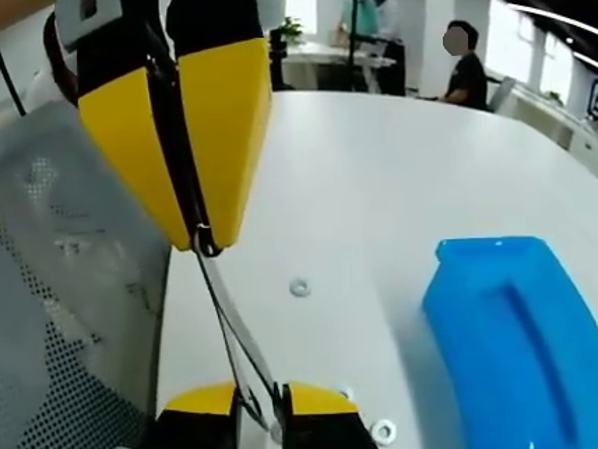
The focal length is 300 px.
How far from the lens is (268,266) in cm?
22.3

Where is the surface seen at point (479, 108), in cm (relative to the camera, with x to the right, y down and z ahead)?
(116.0, -72.9, 150.6)

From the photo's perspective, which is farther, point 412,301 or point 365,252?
point 365,252

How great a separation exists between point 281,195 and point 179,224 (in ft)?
0.800

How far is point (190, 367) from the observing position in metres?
0.152

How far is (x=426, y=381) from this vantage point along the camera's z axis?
0.153 meters

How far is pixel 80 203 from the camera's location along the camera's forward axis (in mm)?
169

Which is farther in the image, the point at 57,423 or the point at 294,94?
the point at 294,94

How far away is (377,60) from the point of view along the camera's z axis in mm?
1917

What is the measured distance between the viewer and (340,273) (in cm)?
22.2

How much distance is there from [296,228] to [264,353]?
122 millimetres

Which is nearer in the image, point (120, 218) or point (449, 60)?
point (120, 218)

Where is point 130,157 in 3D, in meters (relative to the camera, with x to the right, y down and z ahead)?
(-0.037, -0.016, 0.057)

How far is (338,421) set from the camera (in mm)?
71

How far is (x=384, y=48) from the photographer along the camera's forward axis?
6.718 feet

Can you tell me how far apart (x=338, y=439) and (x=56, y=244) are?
196mm

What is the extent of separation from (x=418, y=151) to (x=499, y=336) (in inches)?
12.71
